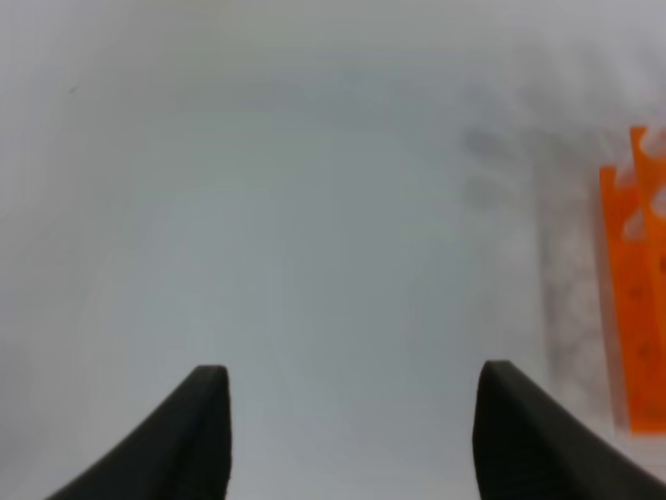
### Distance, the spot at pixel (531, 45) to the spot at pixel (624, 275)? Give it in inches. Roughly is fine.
It's about 7 in.

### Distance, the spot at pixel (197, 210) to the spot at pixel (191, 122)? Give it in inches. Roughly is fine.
It's about 3 in.

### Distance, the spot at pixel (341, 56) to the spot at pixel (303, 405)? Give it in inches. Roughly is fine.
It's about 10 in.

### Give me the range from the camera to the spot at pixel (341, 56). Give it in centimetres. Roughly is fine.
About 45 cm from the camera.

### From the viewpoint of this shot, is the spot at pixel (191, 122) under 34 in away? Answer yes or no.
Yes

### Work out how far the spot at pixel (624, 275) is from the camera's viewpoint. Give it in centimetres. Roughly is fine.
39 cm from the camera.

